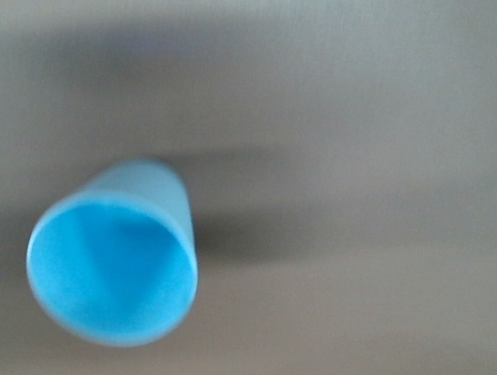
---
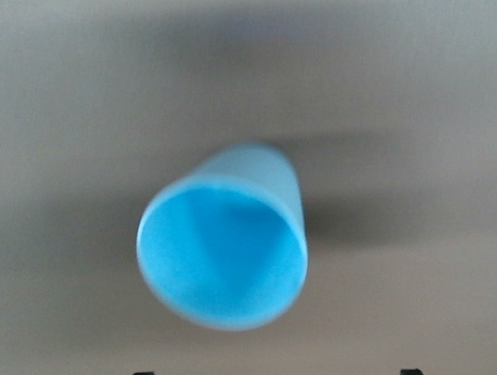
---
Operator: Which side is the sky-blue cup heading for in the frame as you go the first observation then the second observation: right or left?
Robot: right
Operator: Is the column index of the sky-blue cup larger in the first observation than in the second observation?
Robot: no
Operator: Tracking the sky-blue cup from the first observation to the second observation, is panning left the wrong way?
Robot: yes
